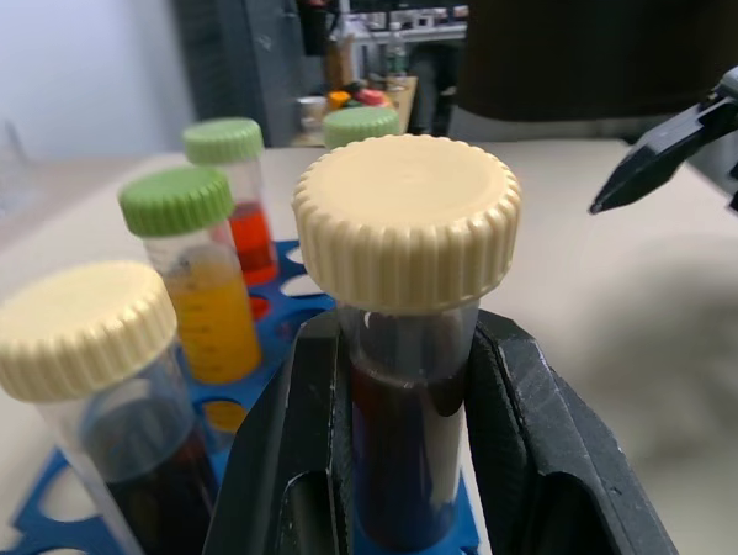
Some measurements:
### At which pixel can you see a dark brown test tube, and how far away, in cm?
(405, 411), 8.1 cm

